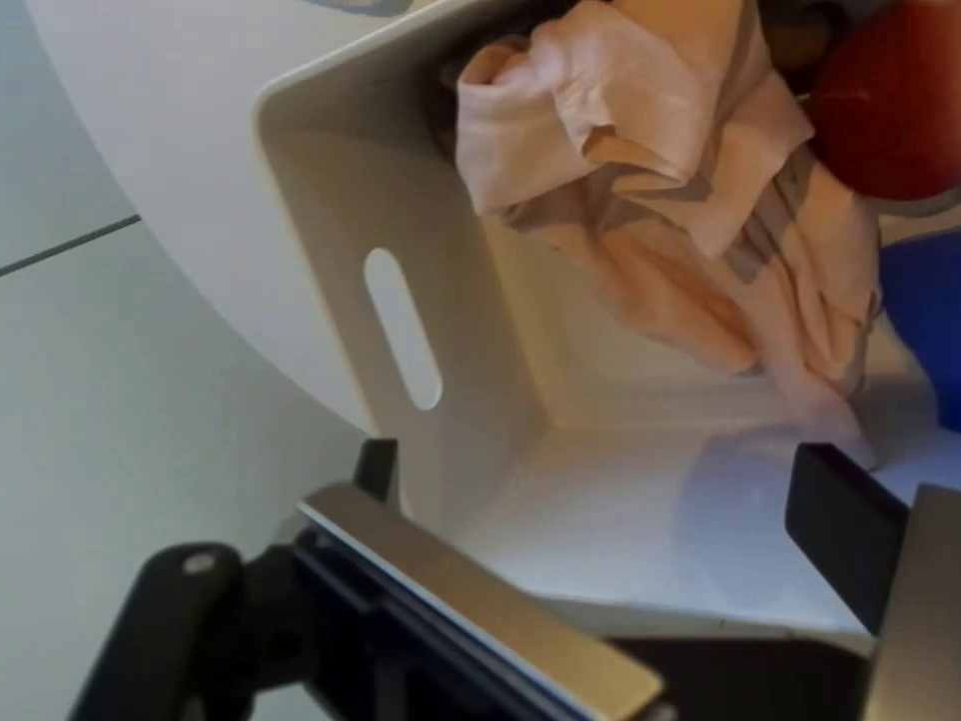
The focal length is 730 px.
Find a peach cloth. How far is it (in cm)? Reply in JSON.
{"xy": [635, 156], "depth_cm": 27.7}
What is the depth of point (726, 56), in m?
0.267
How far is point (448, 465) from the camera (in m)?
0.448
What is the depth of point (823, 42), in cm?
32.1
